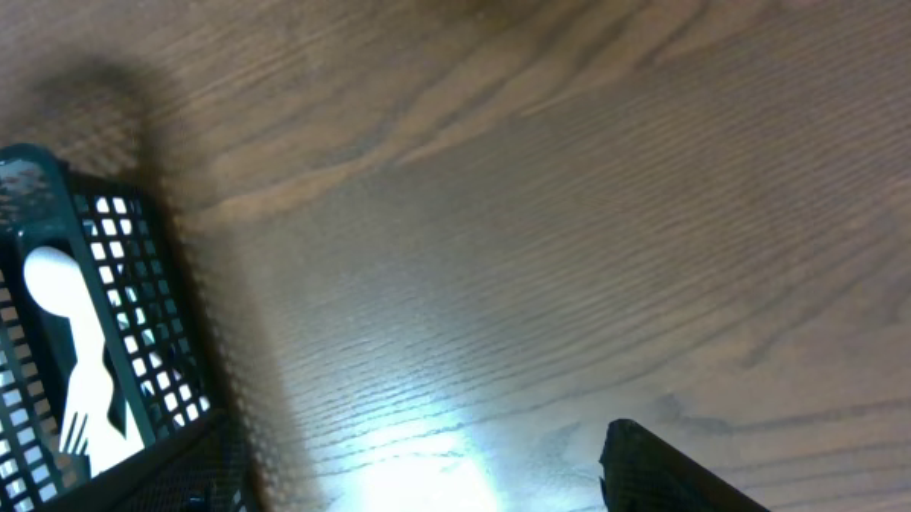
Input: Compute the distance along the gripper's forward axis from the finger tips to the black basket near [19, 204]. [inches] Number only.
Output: 7.6
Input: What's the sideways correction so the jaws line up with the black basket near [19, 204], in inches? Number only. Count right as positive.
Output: -9.0
